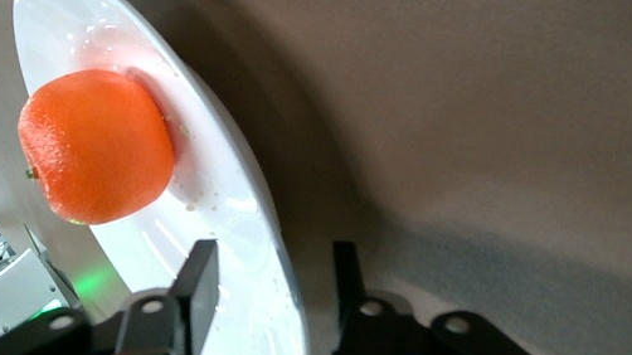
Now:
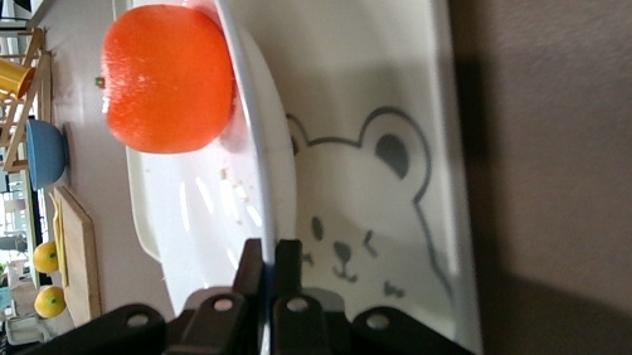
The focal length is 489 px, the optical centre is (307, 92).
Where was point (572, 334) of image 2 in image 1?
out of view
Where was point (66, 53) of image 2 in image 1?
out of view
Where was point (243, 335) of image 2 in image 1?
on the gripper
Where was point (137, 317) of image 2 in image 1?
on the gripper
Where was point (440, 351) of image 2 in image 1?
on the gripper
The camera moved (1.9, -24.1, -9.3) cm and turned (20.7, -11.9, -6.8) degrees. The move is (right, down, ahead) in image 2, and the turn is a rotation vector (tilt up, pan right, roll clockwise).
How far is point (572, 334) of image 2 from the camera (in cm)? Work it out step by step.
Match in image 1: out of view, so can't triangulate
Estimated depth: about 12.1 cm
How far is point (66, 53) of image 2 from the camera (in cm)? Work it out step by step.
Match in image 1: out of view, so can't triangulate
Estimated depth: about 80.4 cm
